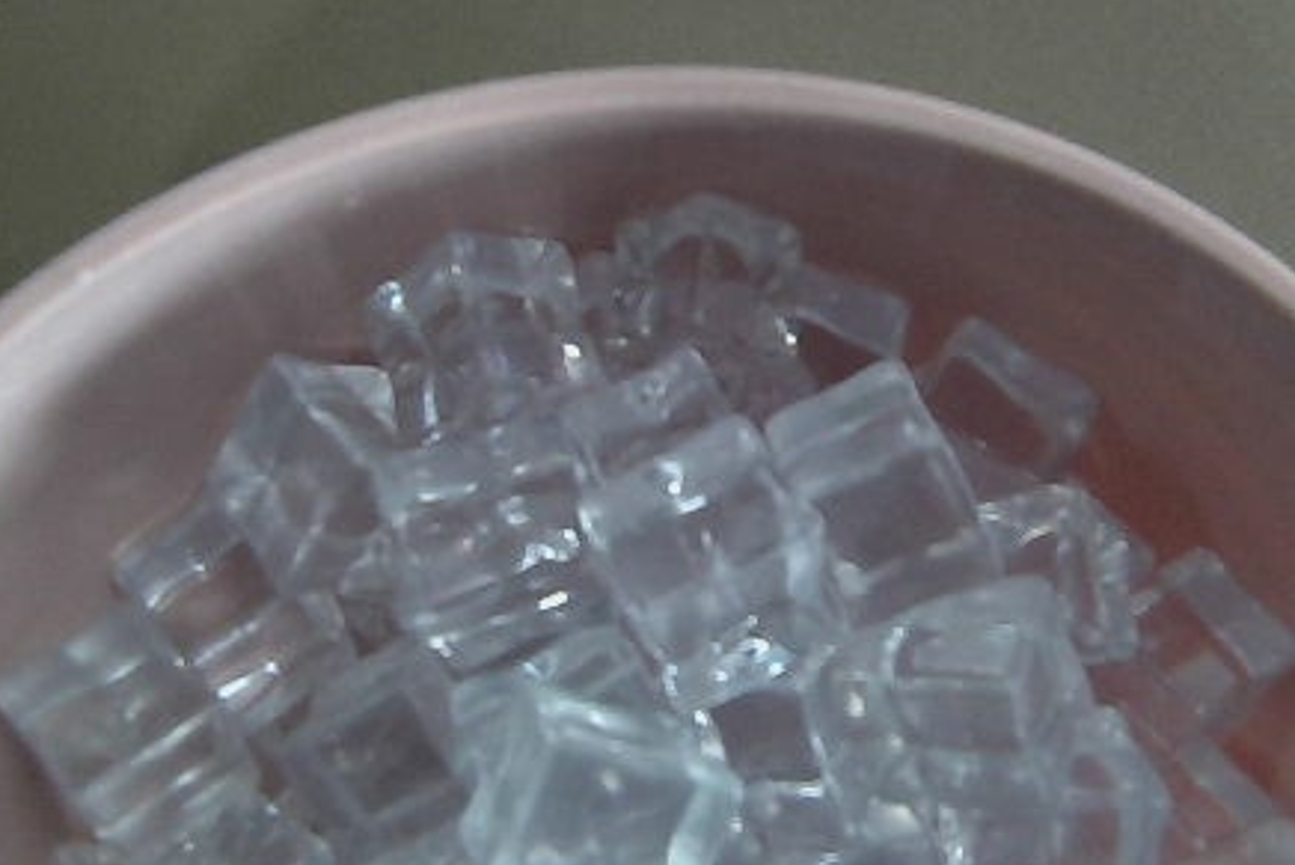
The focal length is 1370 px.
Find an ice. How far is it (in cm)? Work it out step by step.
Position in the image: (859, 447)
Endpoints: (829, 389), (933, 597)
Apparent span = √((933 − 829)² + (597 − 389)²) = 233 px
True span ≈ 2.8 cm
Distance from the camera = focal length × true span / apparent span = 1370 × 2.8 / 233 = 16.5 cm
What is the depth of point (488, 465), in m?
0.169
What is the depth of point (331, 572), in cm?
17.3
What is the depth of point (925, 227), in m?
0.161
